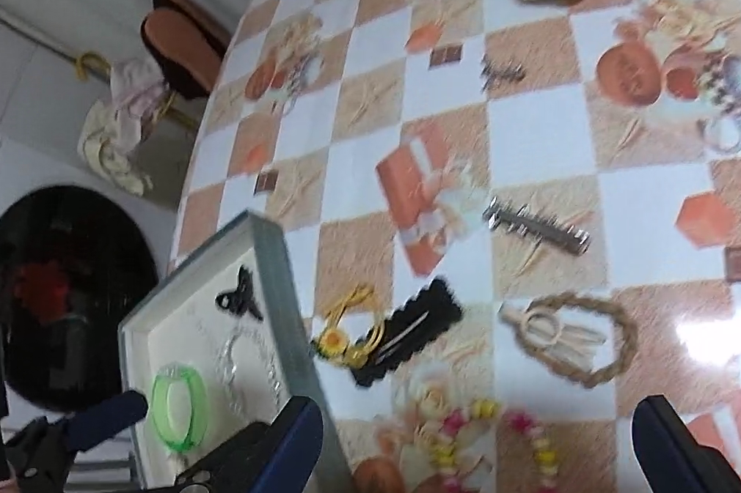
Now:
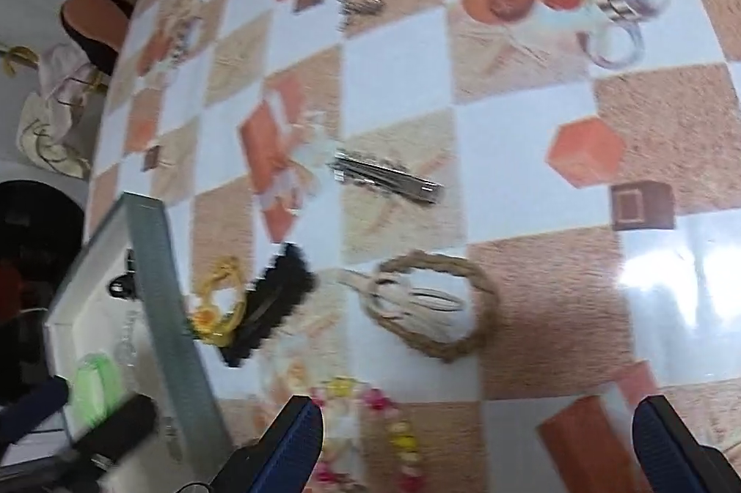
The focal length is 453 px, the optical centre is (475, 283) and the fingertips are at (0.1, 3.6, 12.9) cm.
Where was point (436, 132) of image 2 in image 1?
[582, 193]
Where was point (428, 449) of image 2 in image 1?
[565, 463]
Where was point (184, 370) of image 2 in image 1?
[305, 388]
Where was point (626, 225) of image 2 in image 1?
[736, 278]
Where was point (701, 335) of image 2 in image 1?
out of view
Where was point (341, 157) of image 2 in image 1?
[494, 206]
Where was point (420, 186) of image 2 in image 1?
[571, 238]
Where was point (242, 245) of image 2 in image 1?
[380, 275]
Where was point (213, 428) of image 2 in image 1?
[330, 447]
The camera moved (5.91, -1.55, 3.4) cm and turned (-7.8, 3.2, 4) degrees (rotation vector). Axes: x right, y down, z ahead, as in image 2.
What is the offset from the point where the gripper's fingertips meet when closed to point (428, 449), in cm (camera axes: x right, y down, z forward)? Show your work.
Match in image 1: (565, 463)
Lens distortion: too large to triangulate
Estimated depth: about 19.2 cm
Right of the camera: about -2.1 cm
Down from the camera: about 7.4 cm
From the fingertips = (right, down, depth) - fingertips = (-2.1, 7.4, 19.2) - (0.1, 3.6, 12.9) = (-2.2, 3.8, 6.3) cm
Would the fingertips close on that exact spot? no
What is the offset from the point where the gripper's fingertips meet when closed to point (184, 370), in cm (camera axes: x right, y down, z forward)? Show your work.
Match in image 1: (305, 388)
Lens distortion: too large to triangulate
Estimated depth: about 22.8 cm
Right of the camera: about -17.5 cm
Down from the camera: about 5.2 cm
From the fingertips = (right, down, depth) - fingertips = (-17.5, 5.2, 22.8) - (0.1, 3.6, 12.9) = (-17.6, 1.6, 9.9) cm
Would the fingertips close on that exact spot? no
